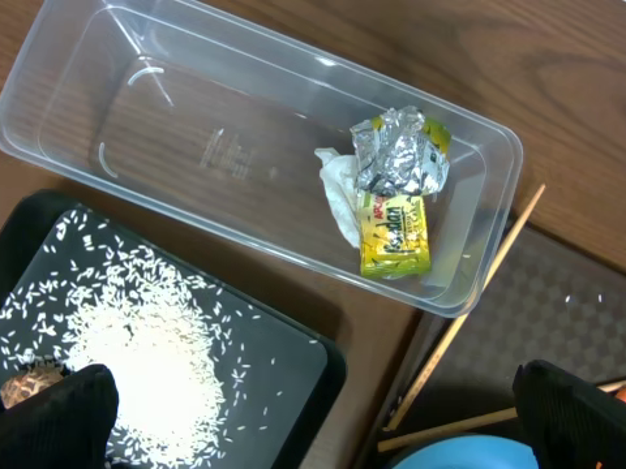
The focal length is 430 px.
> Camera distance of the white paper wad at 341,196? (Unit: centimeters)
34.1 centimeters.
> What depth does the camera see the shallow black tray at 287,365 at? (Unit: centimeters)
34.6 centimeters.
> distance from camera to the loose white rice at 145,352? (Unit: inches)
13.3 inches.
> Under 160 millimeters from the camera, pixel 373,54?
No.
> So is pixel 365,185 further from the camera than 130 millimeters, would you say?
Yes.
